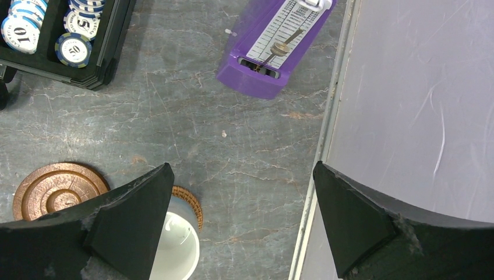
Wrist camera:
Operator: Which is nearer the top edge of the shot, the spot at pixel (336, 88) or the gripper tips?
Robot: the spot at pixel (336, 88)
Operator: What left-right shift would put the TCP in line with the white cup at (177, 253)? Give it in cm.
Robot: left 8.6 cm
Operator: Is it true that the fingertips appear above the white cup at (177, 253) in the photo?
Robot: yes
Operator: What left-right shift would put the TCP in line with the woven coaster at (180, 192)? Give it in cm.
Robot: left 8.9 cm
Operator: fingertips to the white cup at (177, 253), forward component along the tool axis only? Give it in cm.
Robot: about 1.0 cm
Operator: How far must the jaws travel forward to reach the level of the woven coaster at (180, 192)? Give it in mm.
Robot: about 85 mm
